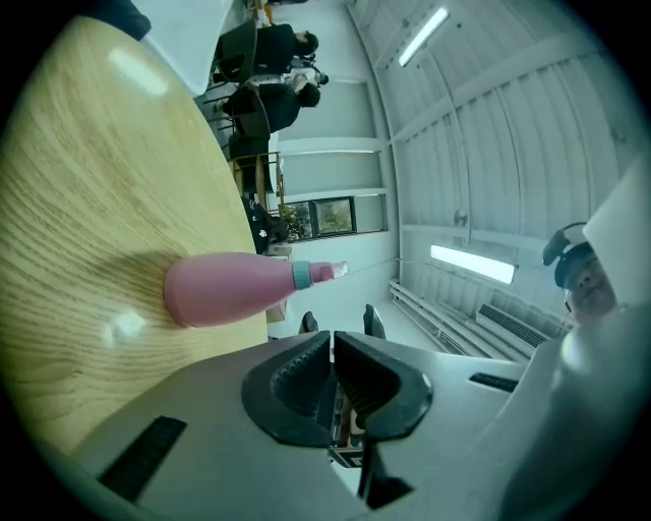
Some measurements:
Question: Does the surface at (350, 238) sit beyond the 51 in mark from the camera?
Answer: Yes.

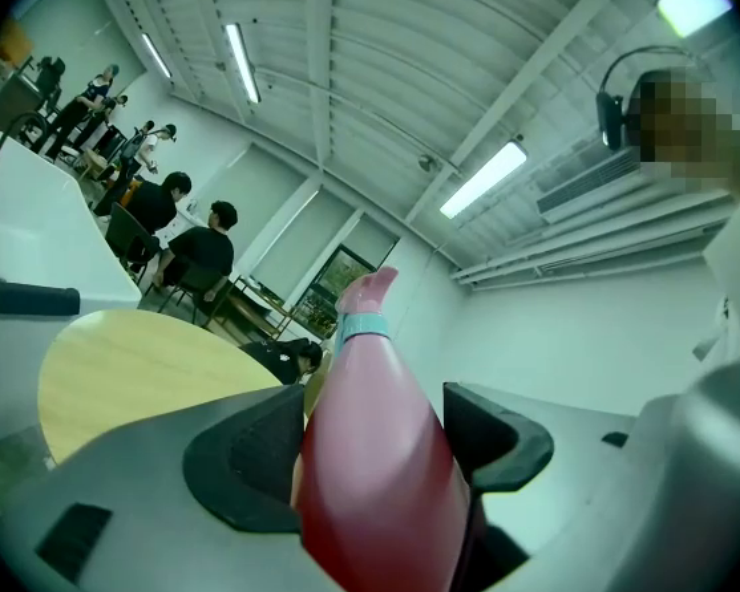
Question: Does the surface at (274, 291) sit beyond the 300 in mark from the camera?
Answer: No.

